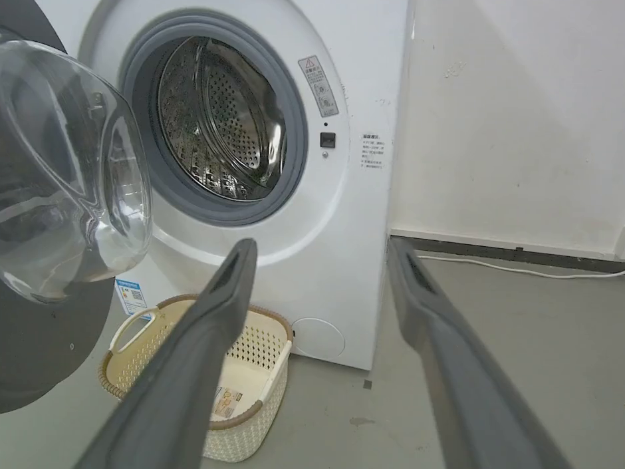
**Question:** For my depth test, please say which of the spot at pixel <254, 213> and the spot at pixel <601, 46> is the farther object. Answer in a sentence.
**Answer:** As for the spot at pixel <254, 213> and the spot at pixel <601, 46>, the farther away is the spot at pixel <601, 46>.

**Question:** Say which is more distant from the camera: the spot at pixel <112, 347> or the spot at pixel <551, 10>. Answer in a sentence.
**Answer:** Between the spot at pixel <112, 347> and the spot at pixel <551, 10>, the greater distance from the camera belongs to the spot at pixel <551, 10>.

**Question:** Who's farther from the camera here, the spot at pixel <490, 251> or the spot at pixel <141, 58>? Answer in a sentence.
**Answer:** Of the pair the spot at pixel <490, 251> and the spot at pixel <141, 58>, the one farther out is the spot at pixel <490, 251>.

